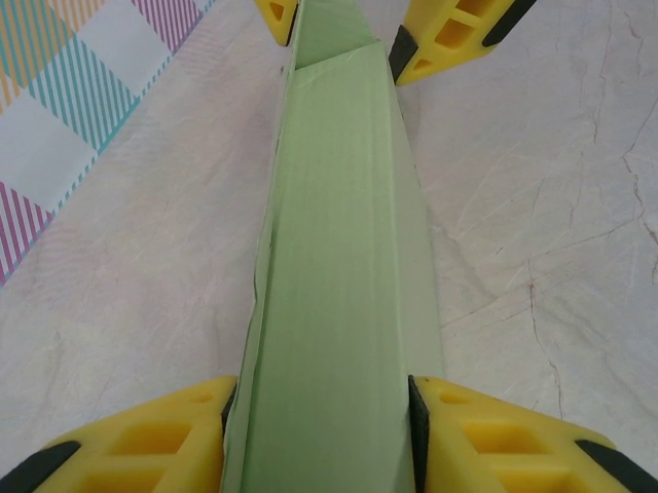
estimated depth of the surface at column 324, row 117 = 12.9 centimetres
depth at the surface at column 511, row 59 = 26.2 centimetres
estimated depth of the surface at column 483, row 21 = 13.2 centimetres
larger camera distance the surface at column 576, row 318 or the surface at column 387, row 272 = The surface at column 576, row 318
